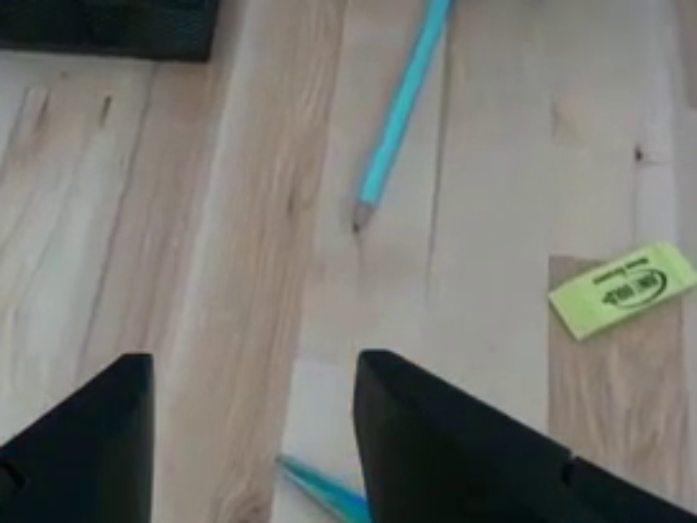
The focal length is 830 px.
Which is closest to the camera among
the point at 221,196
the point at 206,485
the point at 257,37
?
the point at 206,485

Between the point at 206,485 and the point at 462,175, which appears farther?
the point at 462,175

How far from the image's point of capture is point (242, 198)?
0.329 meters

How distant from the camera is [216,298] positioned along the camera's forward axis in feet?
1.016

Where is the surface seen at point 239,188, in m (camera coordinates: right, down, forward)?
(-0.044, -0.029, 0.331)

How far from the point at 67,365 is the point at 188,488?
0.063 metres

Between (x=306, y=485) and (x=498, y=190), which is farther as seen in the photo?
(x=498, y=190)

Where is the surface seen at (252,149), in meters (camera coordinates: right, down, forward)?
(-0.040, -0.046, 0.339)

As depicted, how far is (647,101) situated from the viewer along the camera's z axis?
0.366m

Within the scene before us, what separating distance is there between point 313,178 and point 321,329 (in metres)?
0.065

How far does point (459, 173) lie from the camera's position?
343 mm

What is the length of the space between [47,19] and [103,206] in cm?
8.8

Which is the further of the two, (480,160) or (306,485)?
(480,160)

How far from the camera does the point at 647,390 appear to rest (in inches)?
12.23

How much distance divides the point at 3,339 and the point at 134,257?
0.059m

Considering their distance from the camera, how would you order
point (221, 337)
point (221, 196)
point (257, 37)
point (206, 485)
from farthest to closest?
1. point (257, 37)
2. point (221, 196)
3. point (221, 337)
4. point (206, 485)

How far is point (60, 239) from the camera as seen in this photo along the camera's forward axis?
314mm

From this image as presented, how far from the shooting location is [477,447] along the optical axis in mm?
80

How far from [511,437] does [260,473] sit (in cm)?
21.3

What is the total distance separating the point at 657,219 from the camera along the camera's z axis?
34.2 centimetres

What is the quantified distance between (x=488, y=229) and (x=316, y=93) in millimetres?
91

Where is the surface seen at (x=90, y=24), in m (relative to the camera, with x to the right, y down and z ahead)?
(-0.109, -0.101, 0.339)

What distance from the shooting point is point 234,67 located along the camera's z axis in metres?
0.356
